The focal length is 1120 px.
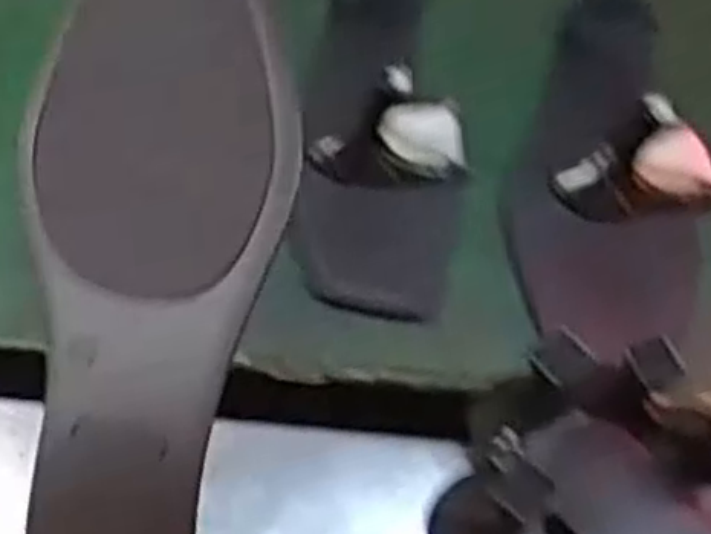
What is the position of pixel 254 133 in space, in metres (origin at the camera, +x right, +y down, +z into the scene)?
(-0.028, -0.036, 0.309)

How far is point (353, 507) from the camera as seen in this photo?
450 millimetres

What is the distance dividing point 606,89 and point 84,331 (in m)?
0.38

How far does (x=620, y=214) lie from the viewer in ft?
1.81

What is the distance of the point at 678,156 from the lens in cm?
57.6

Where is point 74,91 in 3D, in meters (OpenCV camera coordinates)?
(-0.084, -0.052, 0.331)

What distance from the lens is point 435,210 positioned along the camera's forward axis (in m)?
0.55

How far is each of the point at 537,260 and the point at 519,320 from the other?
35 millimetres

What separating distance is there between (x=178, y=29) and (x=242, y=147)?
1.96 inches

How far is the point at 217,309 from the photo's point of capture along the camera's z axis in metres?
0.29

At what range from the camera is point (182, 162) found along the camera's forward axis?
0.31 m

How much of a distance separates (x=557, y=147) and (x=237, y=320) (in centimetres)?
32.5

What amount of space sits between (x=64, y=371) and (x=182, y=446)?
1.60 inches

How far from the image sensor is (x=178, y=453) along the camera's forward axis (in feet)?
0.92

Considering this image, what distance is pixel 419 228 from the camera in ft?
1.79

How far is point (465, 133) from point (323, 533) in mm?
231

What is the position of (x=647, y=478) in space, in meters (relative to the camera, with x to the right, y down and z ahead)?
(0.107, 0.080, 0.436)

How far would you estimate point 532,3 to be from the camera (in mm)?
626
